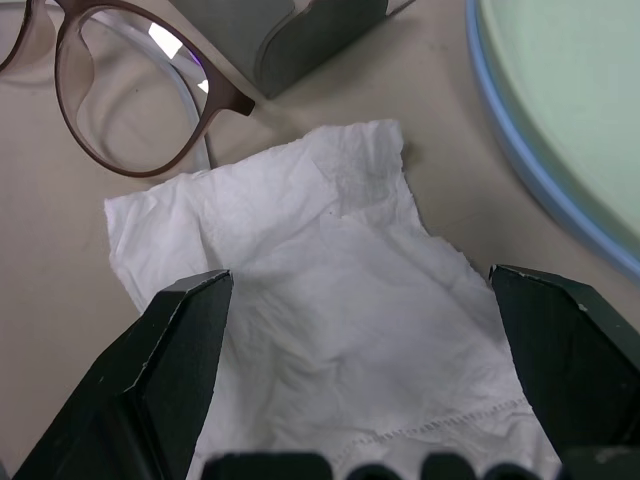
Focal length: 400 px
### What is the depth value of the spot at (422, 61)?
It's 0.132 m away.

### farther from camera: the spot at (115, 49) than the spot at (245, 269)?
yes

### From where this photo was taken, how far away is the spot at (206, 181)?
0.117 m from the camera.

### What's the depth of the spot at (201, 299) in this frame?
It's 0.080 m away.

